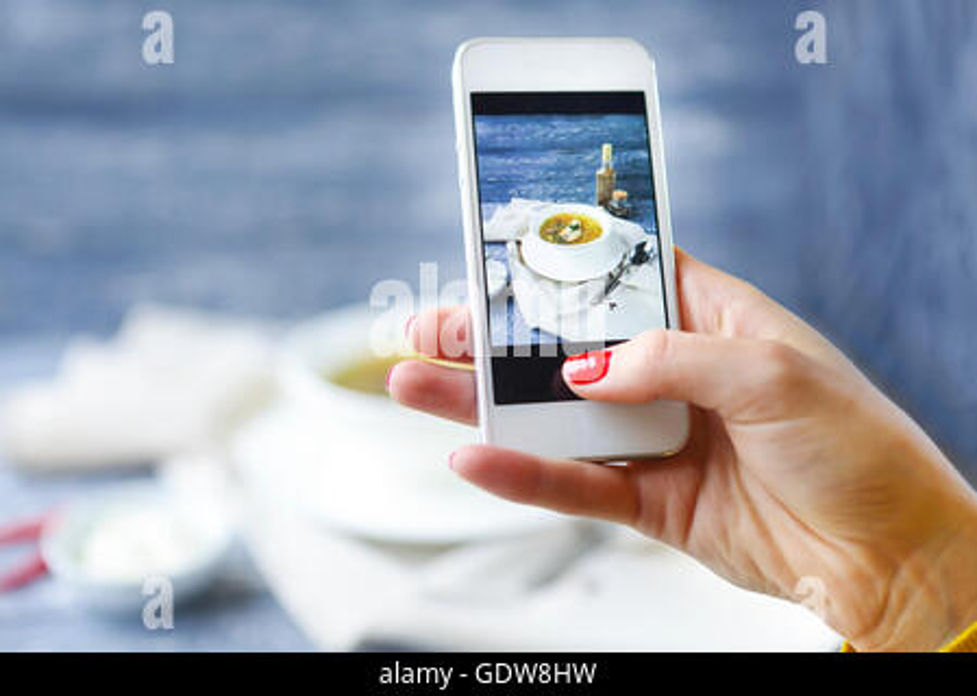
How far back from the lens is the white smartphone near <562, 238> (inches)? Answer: 18.7 inches.
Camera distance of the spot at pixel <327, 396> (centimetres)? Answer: 59.5 centimetres.
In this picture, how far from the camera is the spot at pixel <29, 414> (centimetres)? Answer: 67.2 centimetres.
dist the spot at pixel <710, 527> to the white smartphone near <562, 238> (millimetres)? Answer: 98 millimetres.
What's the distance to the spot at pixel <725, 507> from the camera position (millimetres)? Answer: 485 millimetres.
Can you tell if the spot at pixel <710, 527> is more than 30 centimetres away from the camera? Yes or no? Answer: Yes.
